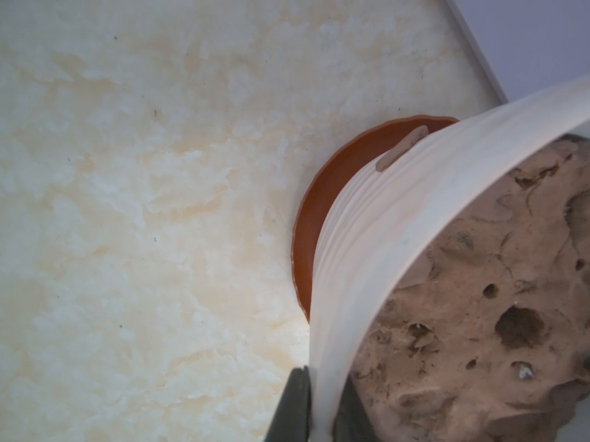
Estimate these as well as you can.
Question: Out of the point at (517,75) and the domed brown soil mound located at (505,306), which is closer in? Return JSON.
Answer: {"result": "domed brown soil mound located at (505,306)"}

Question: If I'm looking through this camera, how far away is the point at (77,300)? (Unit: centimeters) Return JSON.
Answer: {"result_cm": 24.8}

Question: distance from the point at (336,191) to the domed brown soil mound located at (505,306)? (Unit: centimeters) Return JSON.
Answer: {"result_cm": 12.9}

